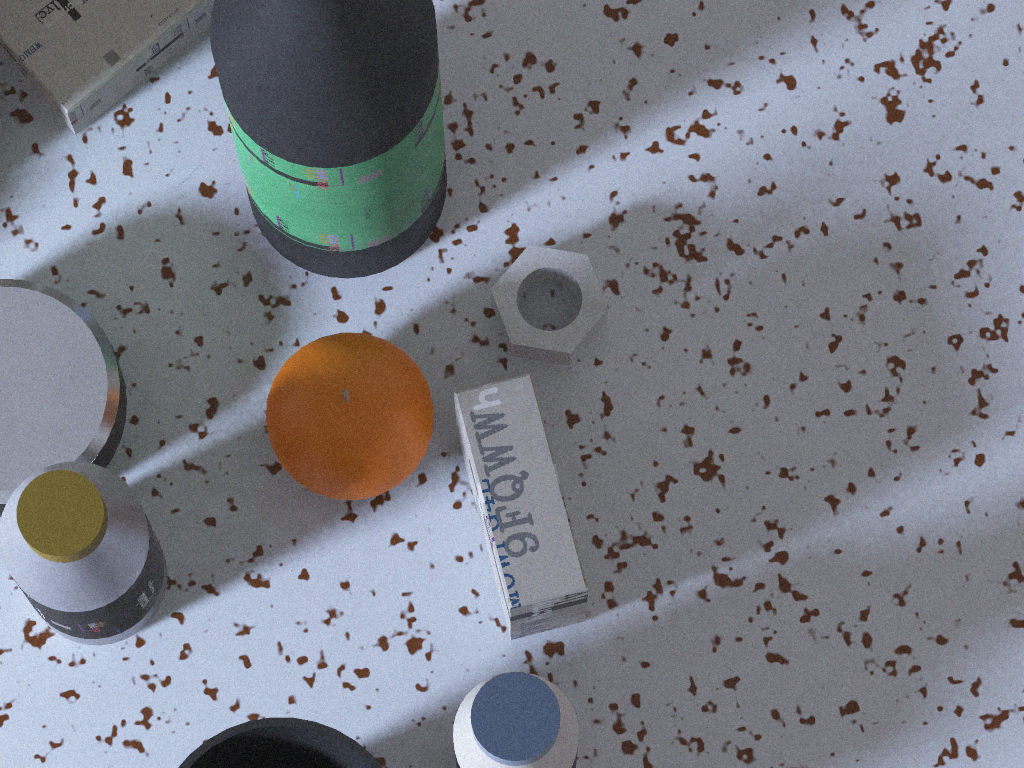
> how far away is the bottle at (515, 725) from the camera in this shot
[feet]
4.3 feet.
> Check: the nut at (559, 271) nearer than 6 feet to camera? True or false?
True.
> So how far away from us is the spot at (151, 617) in this picture? [feet]
4.8 feet.
> how far the nut at (559, 271) from the bottle at (515, 725)
[feet]
0.7 feet.
> Camera distance of the box at (521, 506)? [feet]
4.6 feet.
> How far away from the viewer does the spot at (589, 48) sit? [feet]
5.0 feet.
> Measure the box at (521, 506) to the spot at (79, 482), straight line. [feet]
0.5 feet.
